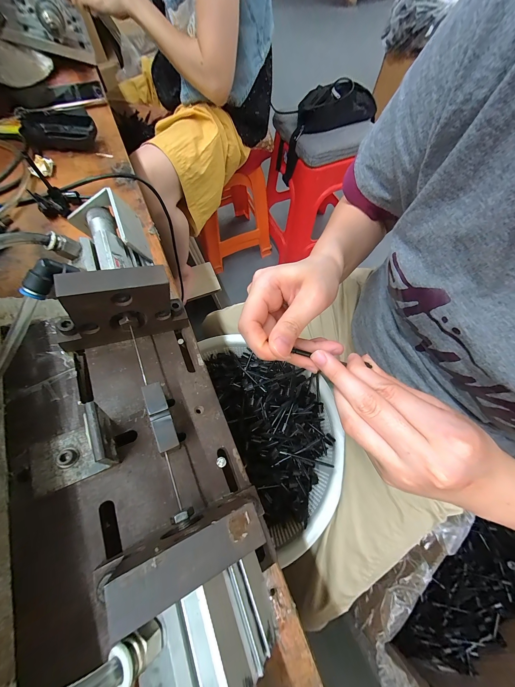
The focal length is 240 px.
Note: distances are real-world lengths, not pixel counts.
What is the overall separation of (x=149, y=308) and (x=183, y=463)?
5.03 inches

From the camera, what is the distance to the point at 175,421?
20.2 cm

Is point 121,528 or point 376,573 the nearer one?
point 121,528

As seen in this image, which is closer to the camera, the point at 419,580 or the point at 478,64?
the point at 478,64

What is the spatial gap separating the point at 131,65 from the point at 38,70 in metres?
1.219

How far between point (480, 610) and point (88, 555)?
81.9cm

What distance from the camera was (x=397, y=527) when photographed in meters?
0.326

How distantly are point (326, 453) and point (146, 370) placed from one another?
0.338m

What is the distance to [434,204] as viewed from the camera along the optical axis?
0.194 m

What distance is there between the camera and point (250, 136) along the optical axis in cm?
69.9

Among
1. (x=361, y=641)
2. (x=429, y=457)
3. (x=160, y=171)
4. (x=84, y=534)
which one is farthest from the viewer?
(x=160, y=171)

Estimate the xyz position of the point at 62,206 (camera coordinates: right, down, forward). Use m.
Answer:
(-0.261, -0.184, 0.320)

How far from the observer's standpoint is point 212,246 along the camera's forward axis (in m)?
1.065

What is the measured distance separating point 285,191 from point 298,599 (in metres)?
1.421

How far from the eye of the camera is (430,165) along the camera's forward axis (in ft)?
0.635

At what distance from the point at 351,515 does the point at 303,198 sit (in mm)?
969

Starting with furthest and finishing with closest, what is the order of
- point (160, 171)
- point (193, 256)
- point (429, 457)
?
1. point (193, 256)
2. point (160, 171)
3. point (429, 457)

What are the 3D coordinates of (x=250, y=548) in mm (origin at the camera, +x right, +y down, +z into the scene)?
(-4, 103, 120)

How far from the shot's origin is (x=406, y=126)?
8.20 inches

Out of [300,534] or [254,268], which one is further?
[254,268]

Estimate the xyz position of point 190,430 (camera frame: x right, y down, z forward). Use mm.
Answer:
(-56, 73, 203)

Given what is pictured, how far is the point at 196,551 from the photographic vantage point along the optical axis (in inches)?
4.45

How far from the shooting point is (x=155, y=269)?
0.187m
